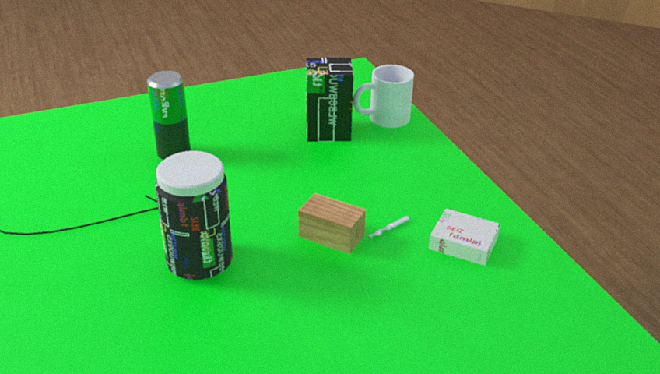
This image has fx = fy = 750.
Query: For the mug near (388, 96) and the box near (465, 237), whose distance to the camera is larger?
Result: the mug
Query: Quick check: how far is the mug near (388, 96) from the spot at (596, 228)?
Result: roughly 124 centimeters
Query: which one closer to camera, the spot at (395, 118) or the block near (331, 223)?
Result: the block near (331, 223)
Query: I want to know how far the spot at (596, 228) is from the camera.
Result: roughly 223 centimeters
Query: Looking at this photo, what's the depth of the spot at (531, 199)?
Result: roughly 234 centimeters
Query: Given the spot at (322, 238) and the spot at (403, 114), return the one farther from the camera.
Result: the spot at (403, 114)
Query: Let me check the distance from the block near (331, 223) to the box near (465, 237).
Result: roughly 18 centimeters
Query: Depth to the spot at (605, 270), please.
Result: roughly 207 centimeters
